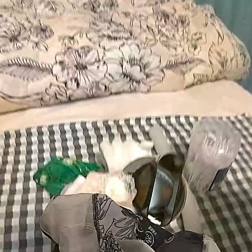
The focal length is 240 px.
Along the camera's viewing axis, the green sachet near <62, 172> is 28.1 cm out.
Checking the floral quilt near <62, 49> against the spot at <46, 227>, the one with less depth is the spot at <46, 227>.
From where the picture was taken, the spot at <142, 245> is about 9.3 cm away.
